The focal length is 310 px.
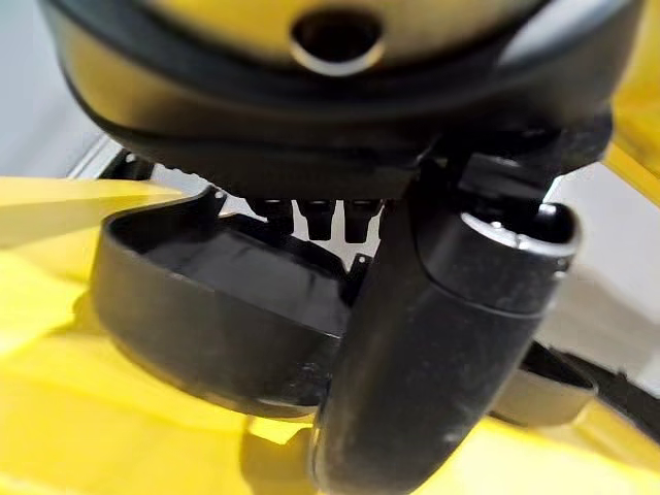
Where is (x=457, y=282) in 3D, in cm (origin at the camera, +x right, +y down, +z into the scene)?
(2.1, 0.4, 5.8)

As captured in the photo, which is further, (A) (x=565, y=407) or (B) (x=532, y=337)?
(A) (x=565, y=407)

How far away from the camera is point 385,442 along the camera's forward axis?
7.3 centimetres

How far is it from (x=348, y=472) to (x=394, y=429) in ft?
0.064

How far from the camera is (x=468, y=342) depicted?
0.202ft

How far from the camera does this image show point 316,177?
6.8 cm

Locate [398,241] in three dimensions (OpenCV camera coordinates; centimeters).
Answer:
(1.1, -0.4, 6.4)

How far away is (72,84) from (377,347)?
0.243ft

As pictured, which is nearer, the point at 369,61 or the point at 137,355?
the point at 369,61

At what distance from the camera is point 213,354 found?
109mm

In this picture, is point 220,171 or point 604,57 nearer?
point 604,57

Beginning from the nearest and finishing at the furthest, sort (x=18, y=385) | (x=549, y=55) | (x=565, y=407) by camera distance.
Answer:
(x=549, y=55)
(x=18, y=385)
(x=565, y=407)

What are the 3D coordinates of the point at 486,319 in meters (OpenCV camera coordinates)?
(0.027, 0.011, 0.059)

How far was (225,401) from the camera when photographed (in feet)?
0.364

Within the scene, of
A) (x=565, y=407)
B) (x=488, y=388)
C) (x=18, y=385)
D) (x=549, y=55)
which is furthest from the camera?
(x=565, y=407)

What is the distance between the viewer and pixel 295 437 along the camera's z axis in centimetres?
10.6

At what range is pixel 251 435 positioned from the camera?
0.340 ft

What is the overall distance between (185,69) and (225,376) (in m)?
0.096

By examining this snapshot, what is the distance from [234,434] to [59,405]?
0.176ft

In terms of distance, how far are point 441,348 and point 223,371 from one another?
0.081 m

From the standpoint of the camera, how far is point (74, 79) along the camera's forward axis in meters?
0.050

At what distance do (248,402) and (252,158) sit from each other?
8.7 centimetres

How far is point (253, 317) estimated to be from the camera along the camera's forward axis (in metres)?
0.096
